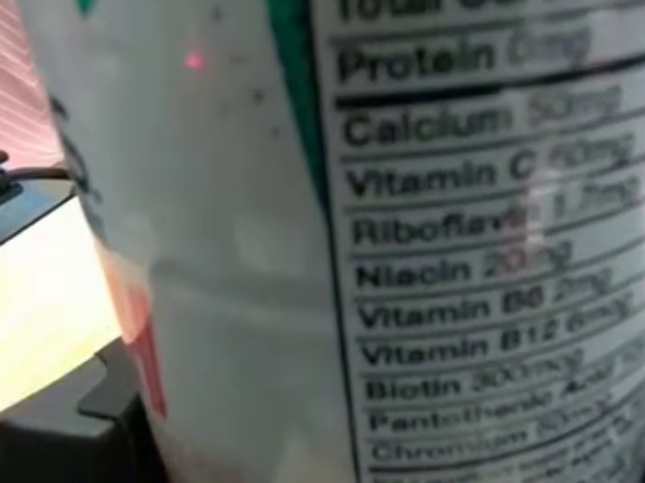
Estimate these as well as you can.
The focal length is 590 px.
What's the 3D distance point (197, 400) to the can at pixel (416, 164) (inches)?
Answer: 1.2 in.
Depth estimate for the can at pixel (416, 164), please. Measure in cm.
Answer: 4.4 cm.
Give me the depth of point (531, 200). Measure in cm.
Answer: 4.6 cm.
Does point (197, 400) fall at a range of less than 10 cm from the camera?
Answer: Yes.
